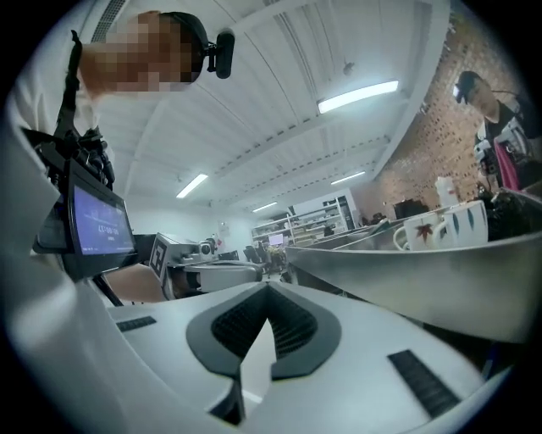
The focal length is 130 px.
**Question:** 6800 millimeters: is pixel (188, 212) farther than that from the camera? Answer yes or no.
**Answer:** no

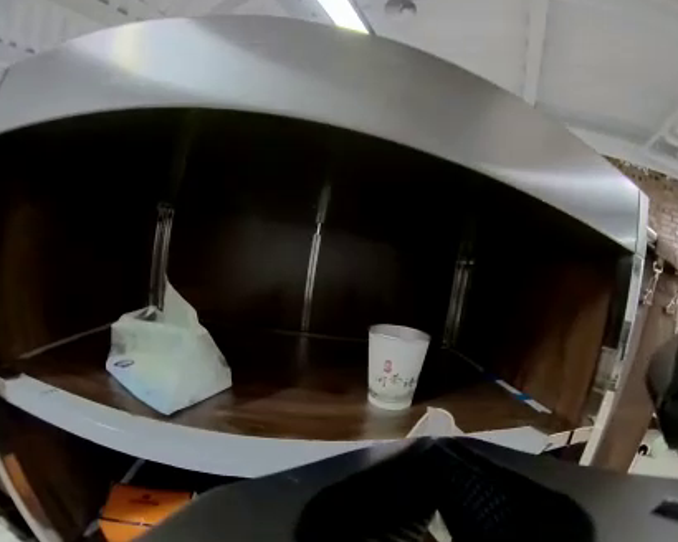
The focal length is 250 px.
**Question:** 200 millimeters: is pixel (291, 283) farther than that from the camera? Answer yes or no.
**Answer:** yes

